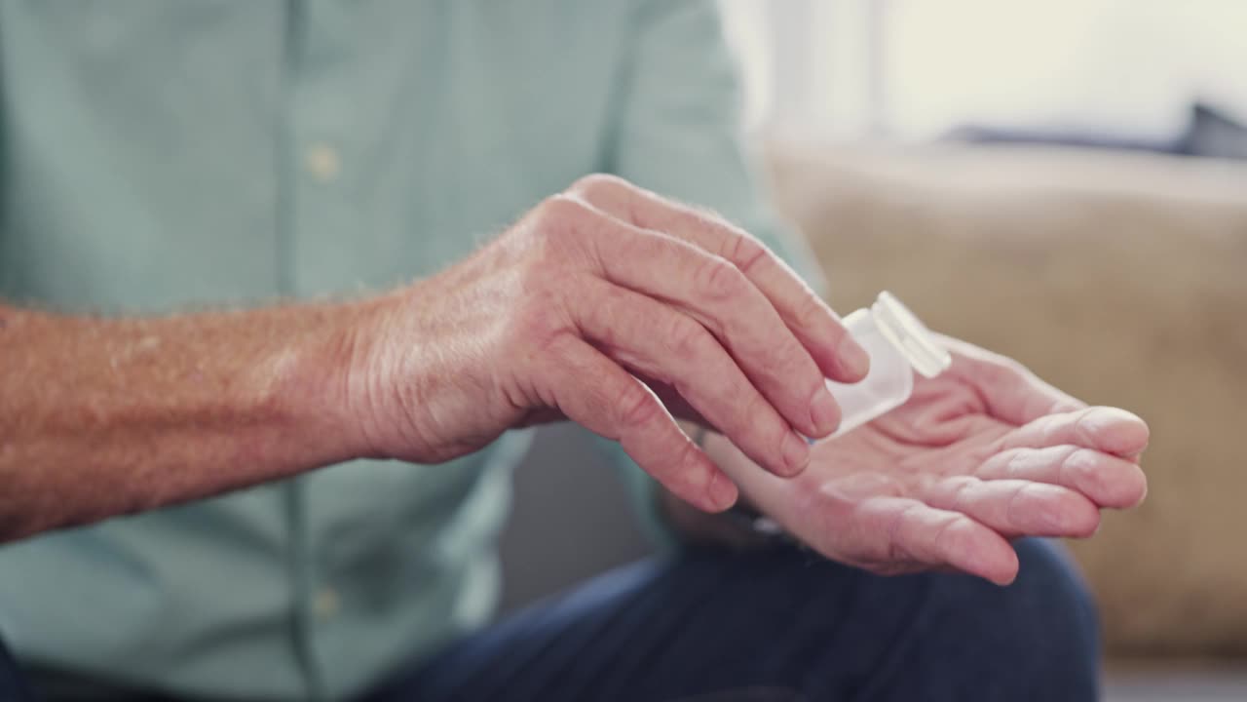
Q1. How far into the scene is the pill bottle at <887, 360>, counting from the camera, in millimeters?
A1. 554

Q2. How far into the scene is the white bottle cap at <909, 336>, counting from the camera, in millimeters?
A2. 550

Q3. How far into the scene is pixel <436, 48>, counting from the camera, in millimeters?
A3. 768

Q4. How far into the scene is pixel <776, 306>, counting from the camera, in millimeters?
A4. 505

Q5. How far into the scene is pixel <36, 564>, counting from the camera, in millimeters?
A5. 680

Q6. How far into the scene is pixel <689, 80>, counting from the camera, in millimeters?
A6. 805

